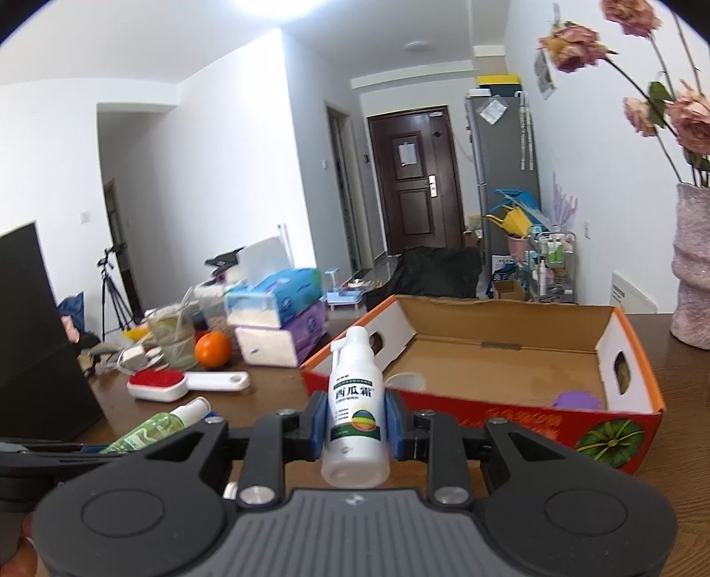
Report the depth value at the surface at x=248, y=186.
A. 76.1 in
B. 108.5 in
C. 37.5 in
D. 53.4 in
B. 108.5 in
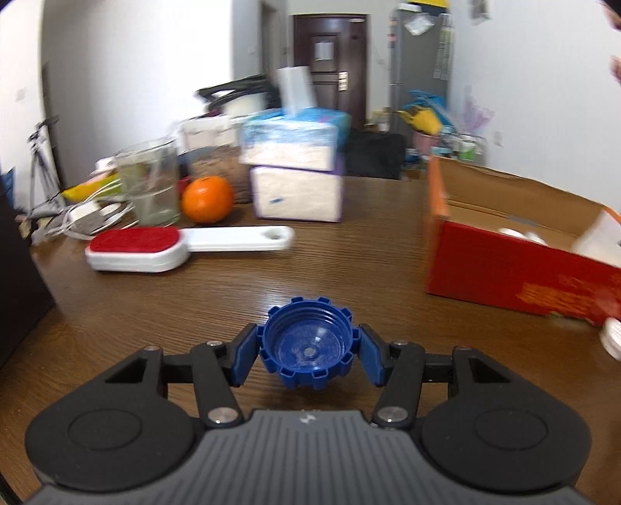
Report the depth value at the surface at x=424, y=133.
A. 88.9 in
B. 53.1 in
A. 88.9 in
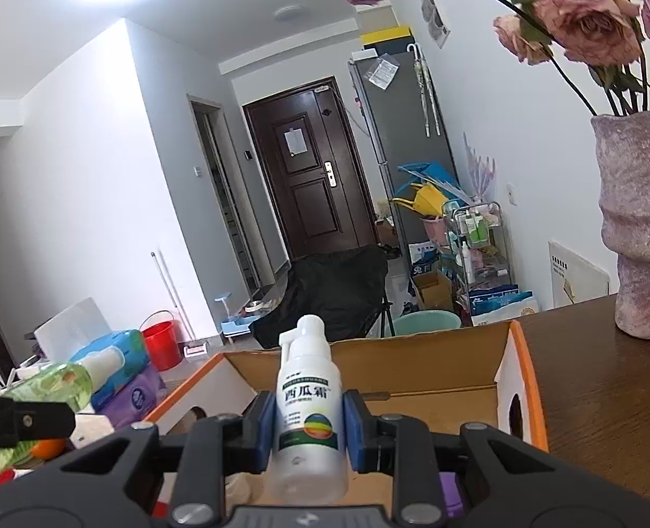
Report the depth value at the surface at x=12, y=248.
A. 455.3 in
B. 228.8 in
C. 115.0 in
C. 115.0 in
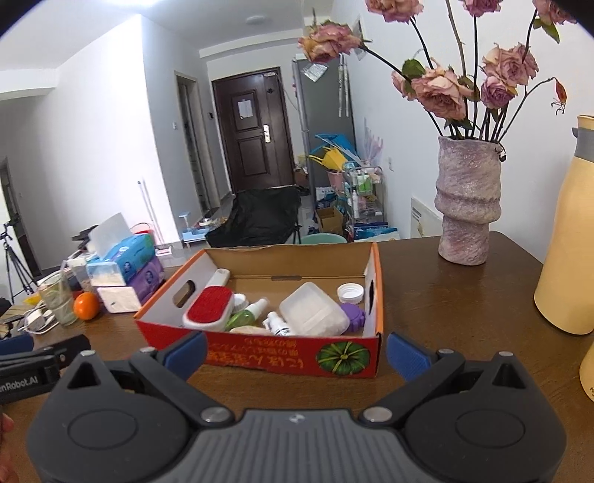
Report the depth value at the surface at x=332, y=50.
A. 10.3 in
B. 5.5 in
A. 10.3 in
